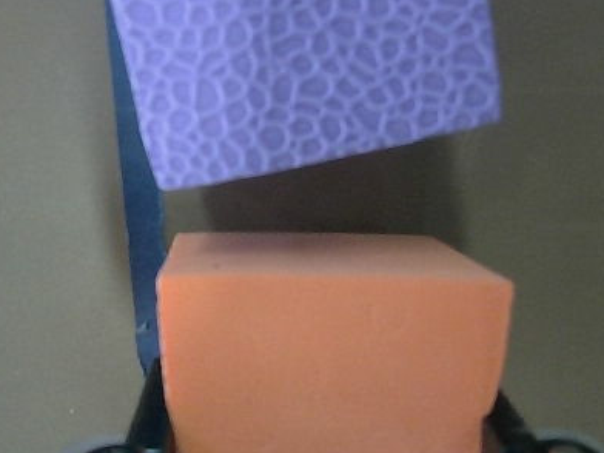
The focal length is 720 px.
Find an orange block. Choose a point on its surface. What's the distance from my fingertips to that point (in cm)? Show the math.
Where the fingertips would meet: pixel (317, 392), depth ≈ 15.9 cm
Orange block: pixel (333, 359), depth ≈ 12.5 cm
Forward = object depth - fingertip depth = 12.5 - 15.9 = -3.4 cm
Right of the fingertips ≈ 0.0 cm
Down from the fingertips ≈ -1.4 cm
Straight-line distance = √(forward² + right² + down²) = √((-3.4)² + 0.0² + (-1.4)²) = 3.7 cm
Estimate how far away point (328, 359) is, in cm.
12.5
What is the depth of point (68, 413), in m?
0.20
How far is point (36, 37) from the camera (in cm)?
17.8
